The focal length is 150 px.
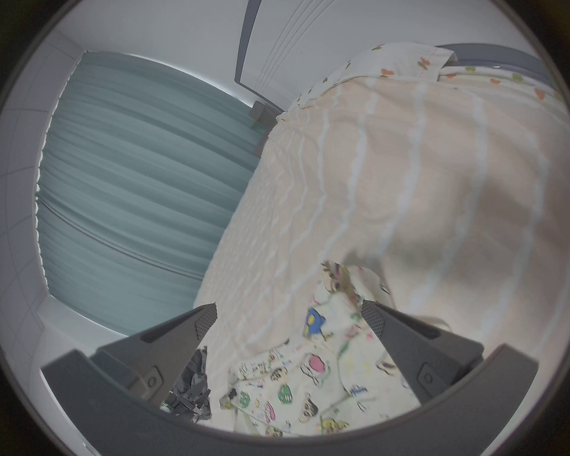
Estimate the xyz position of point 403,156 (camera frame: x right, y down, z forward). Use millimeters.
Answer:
(143, -86, 148)

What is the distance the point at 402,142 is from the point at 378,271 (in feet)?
0.52

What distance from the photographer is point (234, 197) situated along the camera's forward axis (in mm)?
1395

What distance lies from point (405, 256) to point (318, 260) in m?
0.14

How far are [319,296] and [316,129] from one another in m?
0.28

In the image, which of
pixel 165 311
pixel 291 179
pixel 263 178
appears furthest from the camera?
pixel 165 311

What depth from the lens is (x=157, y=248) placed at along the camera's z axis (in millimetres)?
1232

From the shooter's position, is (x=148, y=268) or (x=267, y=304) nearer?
(x=267, y=304)

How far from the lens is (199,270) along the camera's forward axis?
1500mm

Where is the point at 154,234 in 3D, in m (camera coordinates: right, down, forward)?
(-1.233, 0.064, 1.186)

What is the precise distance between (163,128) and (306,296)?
1556 millimetres

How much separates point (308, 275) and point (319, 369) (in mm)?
152

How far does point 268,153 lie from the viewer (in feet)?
1.82

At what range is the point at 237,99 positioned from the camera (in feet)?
3.45

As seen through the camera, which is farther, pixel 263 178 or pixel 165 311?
pixel 165 311

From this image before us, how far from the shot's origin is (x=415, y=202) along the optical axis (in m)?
0.15

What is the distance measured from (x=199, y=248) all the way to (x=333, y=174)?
154.0cm

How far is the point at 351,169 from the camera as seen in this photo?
0.21 m

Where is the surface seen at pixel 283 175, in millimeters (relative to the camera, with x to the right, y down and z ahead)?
(-4, -163, 463)

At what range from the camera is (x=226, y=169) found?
4.189 feet

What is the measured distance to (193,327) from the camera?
64 millimetres

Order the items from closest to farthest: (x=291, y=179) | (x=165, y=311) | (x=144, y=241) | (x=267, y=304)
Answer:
(x=267, y=304), (x=291, y=179), (x=144, y=241), (x=165, y=311)
